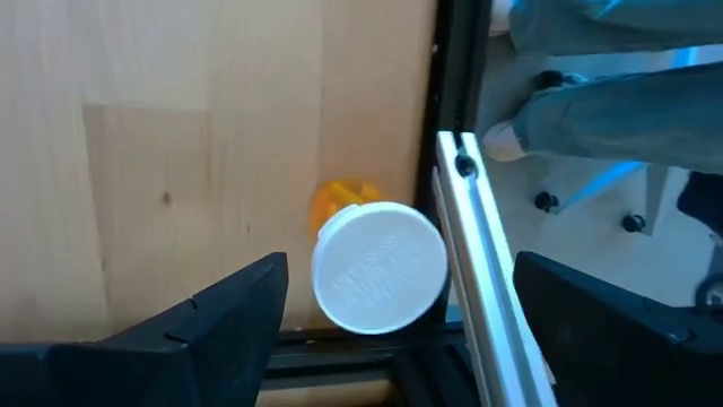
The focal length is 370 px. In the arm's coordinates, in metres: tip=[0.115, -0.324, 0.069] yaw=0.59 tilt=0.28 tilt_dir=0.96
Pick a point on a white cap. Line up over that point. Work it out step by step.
White cap: at (380, 250)
Where the gripper would land: (391, 261)
Error right in the image ≈ -0.003 m
Error up in the image ≈ 0.004 m
Image right, in the arm's axes = (cos(yaw), sin(yaw)) = (cos(0.59), sin(0.59)) = (0.831, 0.556)
Image up, in the arm's axes = (-sin(yaw), cos(yaw)) = (-0.556, 0.831)
Move = error right × image right + error up × image up = -0.003 × (0.831, 0.556) + 0.004 × (-0.556, 0.831) = (-0.005, 0.002) m
Target = tip + move = (0.115, -0.324) + (-0.005, 0.002) = (0.110, -0.322) m
Distance to move = √((-0.005)² + 0.002²) = 0.005 m
Lined up to begin with (within 0.02 m)? 0.005 < 0.02, so yes
